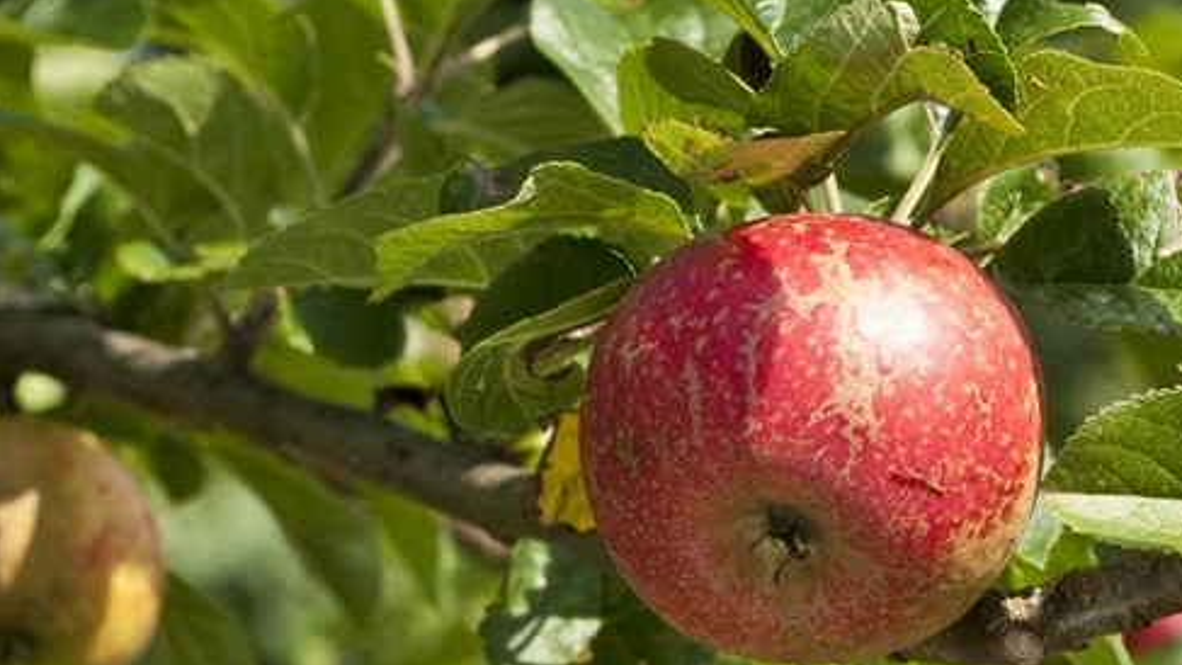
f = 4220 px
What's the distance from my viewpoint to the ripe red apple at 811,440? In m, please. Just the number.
0.607

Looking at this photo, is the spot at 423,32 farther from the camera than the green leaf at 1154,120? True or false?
True

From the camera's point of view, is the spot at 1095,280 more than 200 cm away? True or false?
False

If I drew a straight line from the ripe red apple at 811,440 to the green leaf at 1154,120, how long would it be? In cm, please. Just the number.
6.9

